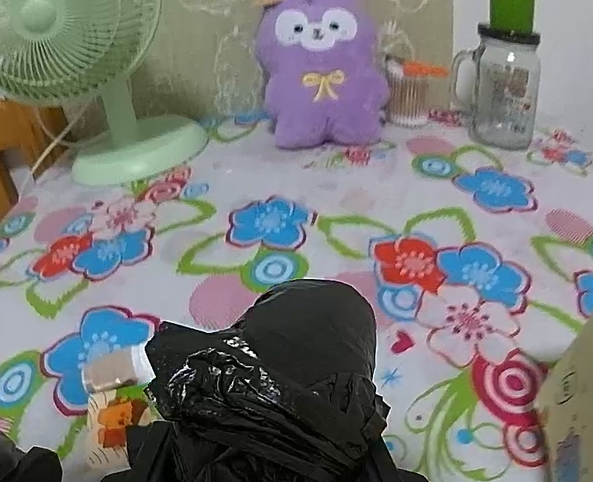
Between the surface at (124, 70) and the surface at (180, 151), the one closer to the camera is the surface at (124, 70).
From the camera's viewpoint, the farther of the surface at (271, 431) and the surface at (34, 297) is the surface at (34, 297).
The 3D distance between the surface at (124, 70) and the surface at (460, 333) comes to 0.38m.
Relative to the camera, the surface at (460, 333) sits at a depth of 0.27m.
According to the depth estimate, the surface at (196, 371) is 0.10m from the camera.
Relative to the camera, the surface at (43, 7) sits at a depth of 0.33m.
